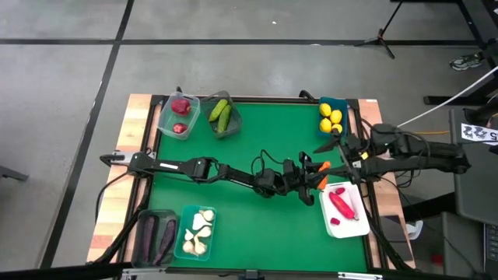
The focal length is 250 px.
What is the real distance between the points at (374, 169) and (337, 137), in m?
0.250
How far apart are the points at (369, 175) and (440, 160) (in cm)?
22.5
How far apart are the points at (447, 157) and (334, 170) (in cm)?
35.9
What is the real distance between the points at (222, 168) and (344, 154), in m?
0.389
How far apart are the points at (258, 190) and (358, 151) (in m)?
0.366
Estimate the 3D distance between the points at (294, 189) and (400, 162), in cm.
40.2
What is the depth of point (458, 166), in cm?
77.5
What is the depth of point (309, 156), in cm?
87.1
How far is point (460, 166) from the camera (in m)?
0.772
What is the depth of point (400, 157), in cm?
71.5
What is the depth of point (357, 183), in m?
0.720
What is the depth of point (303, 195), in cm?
73.5
